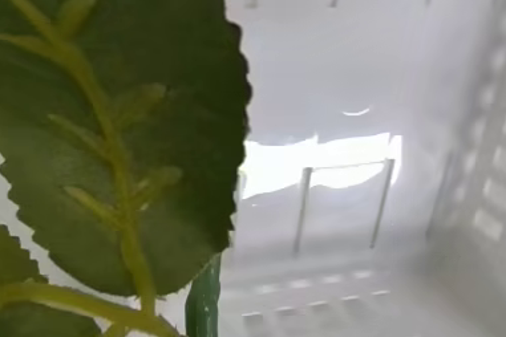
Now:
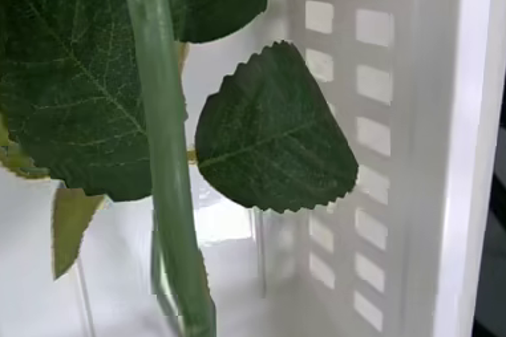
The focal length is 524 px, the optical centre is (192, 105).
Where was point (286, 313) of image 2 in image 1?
[439, 255]
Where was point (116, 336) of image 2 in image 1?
[313, 249]
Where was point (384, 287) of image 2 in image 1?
out of view
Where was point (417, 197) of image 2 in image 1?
out of view
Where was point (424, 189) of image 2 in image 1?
out of view
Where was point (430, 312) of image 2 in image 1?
out of view
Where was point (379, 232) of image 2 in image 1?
out of view
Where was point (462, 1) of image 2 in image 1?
out of view
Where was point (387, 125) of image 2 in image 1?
out of view
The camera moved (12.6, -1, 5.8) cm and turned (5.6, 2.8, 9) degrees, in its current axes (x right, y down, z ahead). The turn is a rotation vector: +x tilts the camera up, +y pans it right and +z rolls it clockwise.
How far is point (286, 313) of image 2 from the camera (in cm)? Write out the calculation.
Same point in image 1: (439, 255)
Lens distortion: small
Without the rotation = (439, 255) rotated by (-5.6, -2.8, -9) degrees = (440, 268)
Shift in x = 440 − 286 = 154 px
Pixels from centre = 440 − 192 = 248 px
Depth = (focal length × move right − pixels from centre × move ahead) ÷ shift = (524 × 12.6 − 248 × 5.8) ÷ 154 = (6602.4 − 1438.4) ÷ 154 = 5164 ÷ 154 = 33.5 cm
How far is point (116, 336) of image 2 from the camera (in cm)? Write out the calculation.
Same point in image 1: (313, 249)
Lens distortion: small
Without the rotation = (313, 249) rotated by (-5.6, -2.8, -9) degrees = (315, 284)
Shift in x = 315 − 116 = 199 px
Pixels from centre = 315 − 192 = 123 px
Depth = (focal length × move right − pixels from centre × move ahead) ÷ shift = (524 × 12.6 − 123 × 5.8) ÷ 199 = (6602.4 − 713.4) ÷ 199 = 5889 ÷ 199 = 29.6 cm
